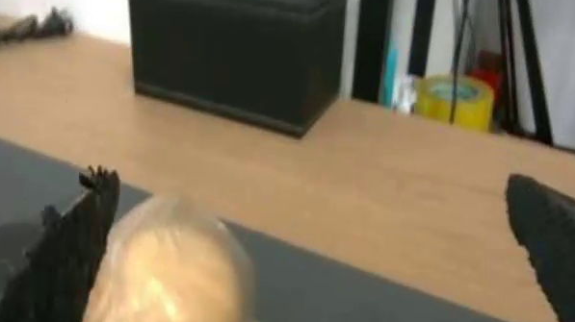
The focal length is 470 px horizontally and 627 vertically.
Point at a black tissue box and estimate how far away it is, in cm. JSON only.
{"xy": [242, 44], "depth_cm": 44.4}
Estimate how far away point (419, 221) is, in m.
0.360
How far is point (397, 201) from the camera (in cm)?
37.9
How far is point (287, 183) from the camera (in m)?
0.391
